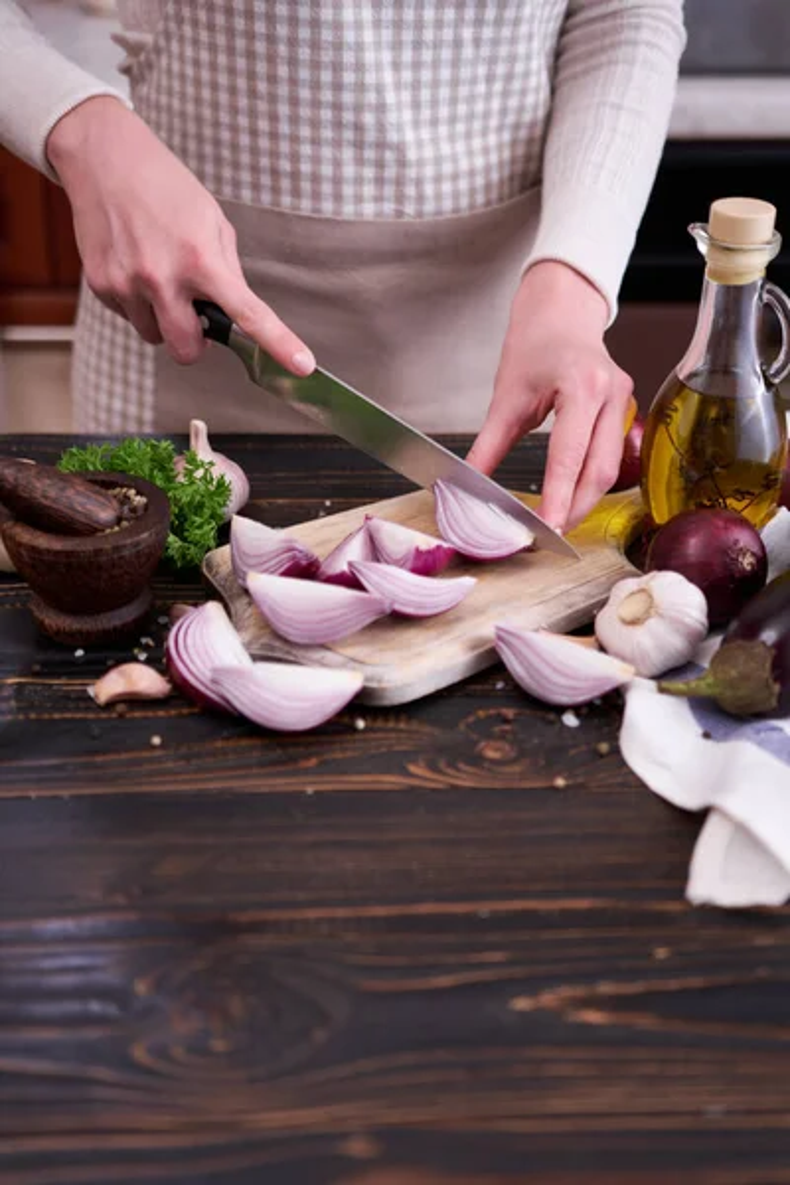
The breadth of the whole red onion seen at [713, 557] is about six centimetres.
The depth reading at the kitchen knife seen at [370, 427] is one hundred twelve centimetres.
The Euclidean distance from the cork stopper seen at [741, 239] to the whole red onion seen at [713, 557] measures sixteen centimetres.
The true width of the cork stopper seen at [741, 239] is four centimetres.
